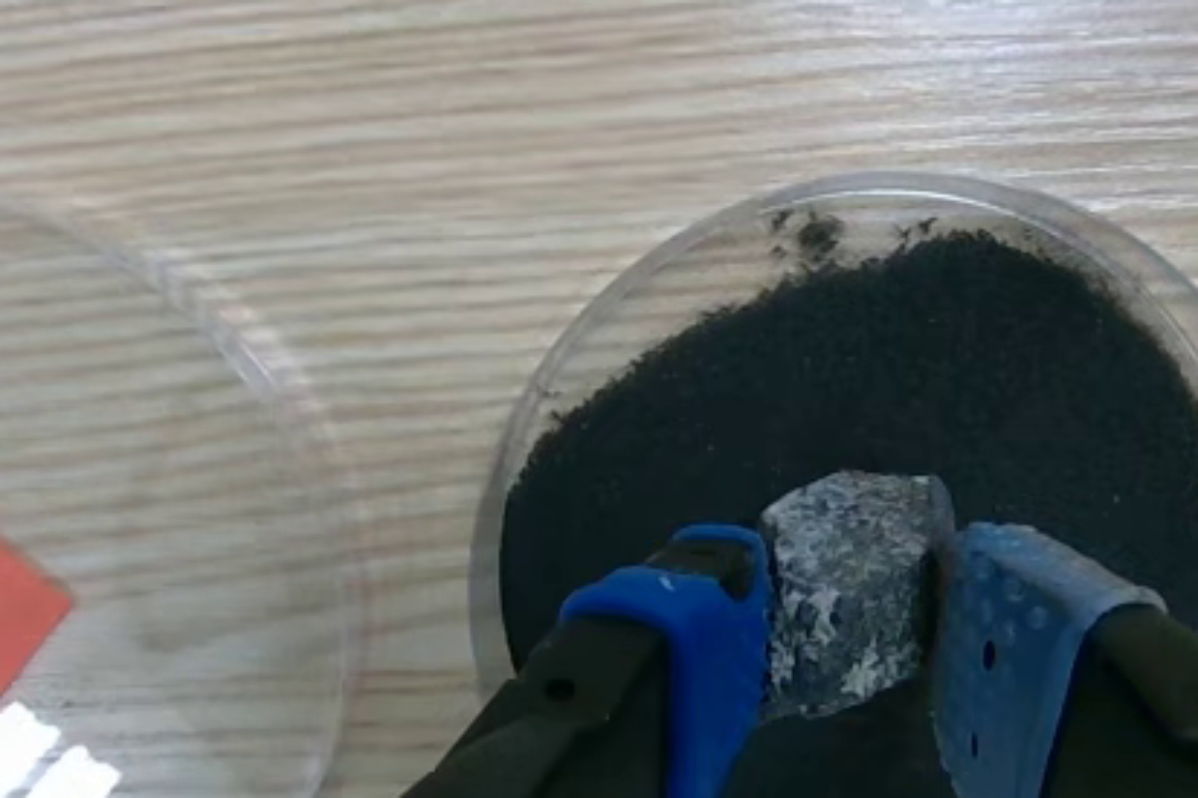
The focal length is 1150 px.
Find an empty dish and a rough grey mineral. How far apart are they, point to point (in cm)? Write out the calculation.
Empty dish: at (50, 573), depth ≈ 13.4 cm
Rough grey mineral: at (851, 593), depth ≈ 14.9 cm
Difference across the image ≈ 9.6 cm
Depth difference = 14.9 − 13.4 = 1.5 cm
Straight-line distance = √(difference across the image² + depth difference²) = √(9.6² + 1.5²) = 9.7 cm
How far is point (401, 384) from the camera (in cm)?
13.0
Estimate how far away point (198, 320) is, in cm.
12.7
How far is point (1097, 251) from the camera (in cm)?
13.0
